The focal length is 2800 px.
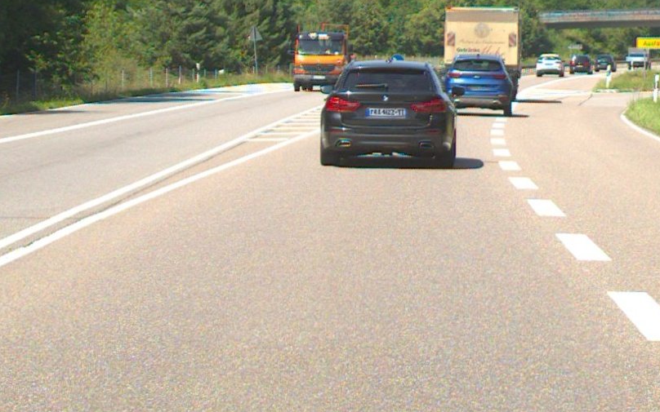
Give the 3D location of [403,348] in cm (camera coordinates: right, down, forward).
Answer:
(37, 72, 1424)

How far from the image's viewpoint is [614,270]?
19.6 m

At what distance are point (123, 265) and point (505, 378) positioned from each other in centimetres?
703

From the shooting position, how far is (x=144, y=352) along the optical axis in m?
14.0

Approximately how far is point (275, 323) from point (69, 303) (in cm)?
165

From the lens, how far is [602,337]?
15019mm

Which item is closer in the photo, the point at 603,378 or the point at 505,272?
the point at 603,378

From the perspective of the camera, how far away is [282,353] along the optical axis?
14150 millimetres

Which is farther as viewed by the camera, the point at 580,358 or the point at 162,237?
the point at 162,237

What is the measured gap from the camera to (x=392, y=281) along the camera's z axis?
1841cm

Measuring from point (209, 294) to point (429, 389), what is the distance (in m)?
4.84

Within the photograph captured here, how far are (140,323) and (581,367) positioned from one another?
310 centimetres

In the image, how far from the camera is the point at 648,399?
12.3 metres

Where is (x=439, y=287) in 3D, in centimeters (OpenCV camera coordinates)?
(71, 52, 1802)

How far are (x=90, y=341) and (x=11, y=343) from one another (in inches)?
16.1

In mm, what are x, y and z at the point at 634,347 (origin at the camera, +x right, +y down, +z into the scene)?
(1581, 732, 14546)

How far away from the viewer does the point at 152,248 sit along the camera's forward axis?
21.4 m

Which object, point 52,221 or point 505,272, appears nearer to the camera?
point 505,272

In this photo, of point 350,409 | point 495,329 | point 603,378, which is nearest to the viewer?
point 350,409

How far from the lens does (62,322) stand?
15.5 meters

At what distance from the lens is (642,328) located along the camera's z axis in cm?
1553

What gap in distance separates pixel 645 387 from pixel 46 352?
3.14 meters

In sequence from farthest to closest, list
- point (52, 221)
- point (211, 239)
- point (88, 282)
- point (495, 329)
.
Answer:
point (52, 221) > point (211, 239) > point (88, 282) > point (495, 329)
